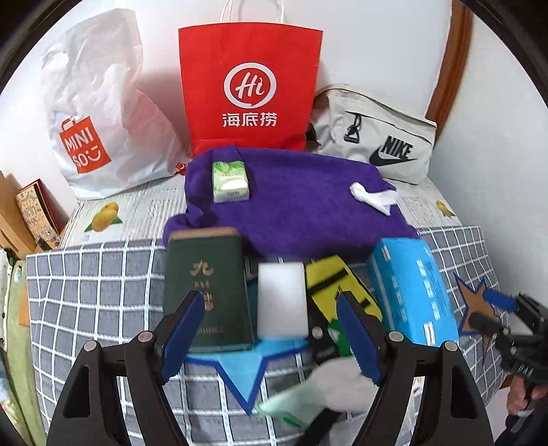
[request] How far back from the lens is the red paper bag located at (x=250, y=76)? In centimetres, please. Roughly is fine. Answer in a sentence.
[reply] The camera sees the red paper bag located at (x=250, y=76) at a depth of 26 centimetres.
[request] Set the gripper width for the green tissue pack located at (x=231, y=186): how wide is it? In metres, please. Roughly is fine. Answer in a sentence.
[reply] A gripper closing on the green tissue pack located at (x=231, y=186) needs an opening of about 0.05 metres.
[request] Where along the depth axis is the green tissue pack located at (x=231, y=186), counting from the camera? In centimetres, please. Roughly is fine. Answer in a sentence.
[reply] From the viewpoint of this photo, the green tissue pack located at (x=231, y=186) is 30 centimetres away.
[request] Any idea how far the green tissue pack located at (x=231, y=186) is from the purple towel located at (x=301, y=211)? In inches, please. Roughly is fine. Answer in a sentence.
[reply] The purple towel located at (x=301, y=211) lies at a distance from the green tissue pack located at (x=231, y=186) of about 4 inches.
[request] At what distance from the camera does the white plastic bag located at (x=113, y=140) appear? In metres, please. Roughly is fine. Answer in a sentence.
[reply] The range from the camera to the white plastic bag located at (x=113, y=140) is 0.22 metres.
